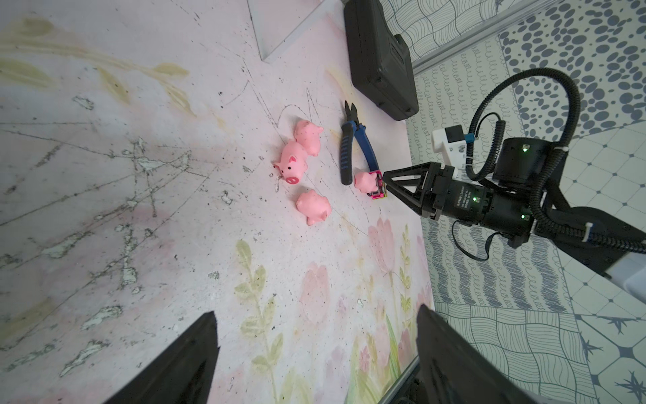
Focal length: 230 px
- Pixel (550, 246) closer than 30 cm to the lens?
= No
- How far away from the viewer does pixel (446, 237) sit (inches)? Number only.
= 26.4
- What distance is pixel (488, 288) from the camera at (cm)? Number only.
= 59.8
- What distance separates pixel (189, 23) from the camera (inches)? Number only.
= 8.6
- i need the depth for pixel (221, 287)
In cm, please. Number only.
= 19.6
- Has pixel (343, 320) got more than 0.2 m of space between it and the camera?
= Yes
